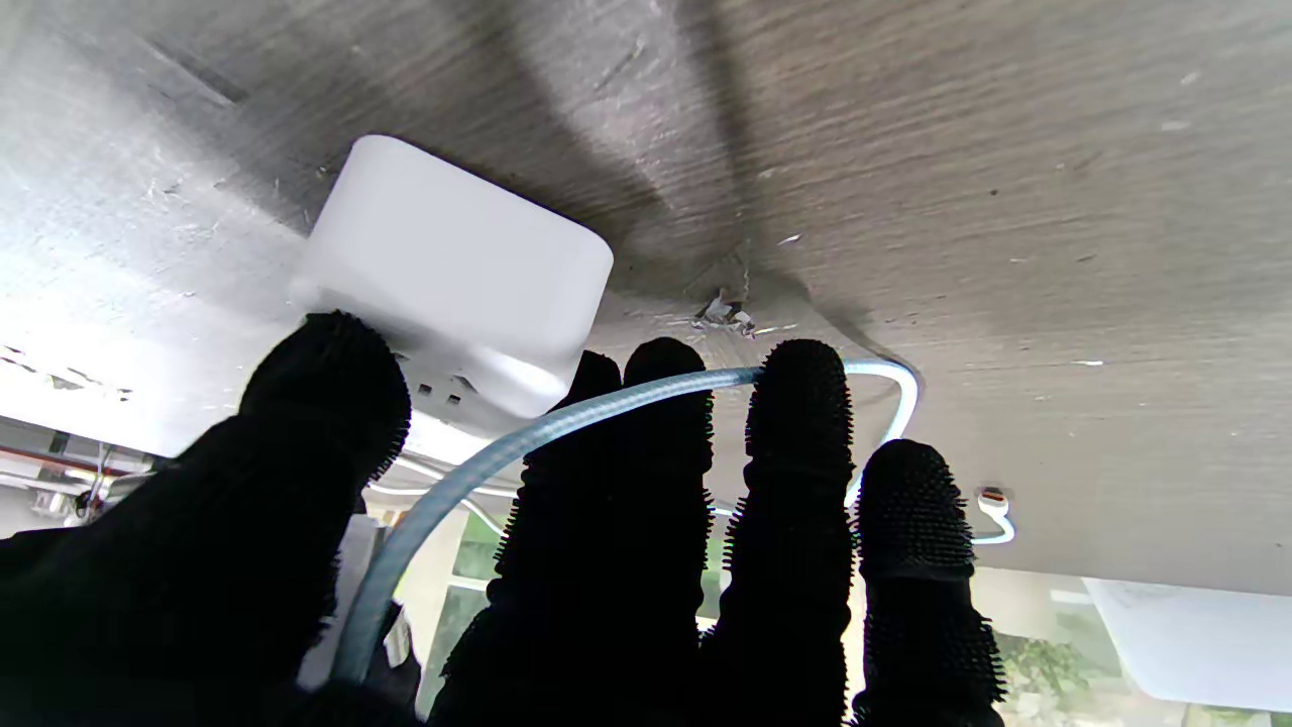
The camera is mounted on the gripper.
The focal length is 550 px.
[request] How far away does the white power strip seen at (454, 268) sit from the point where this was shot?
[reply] About 8.8cm
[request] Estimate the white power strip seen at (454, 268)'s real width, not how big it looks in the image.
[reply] About 4.4cm
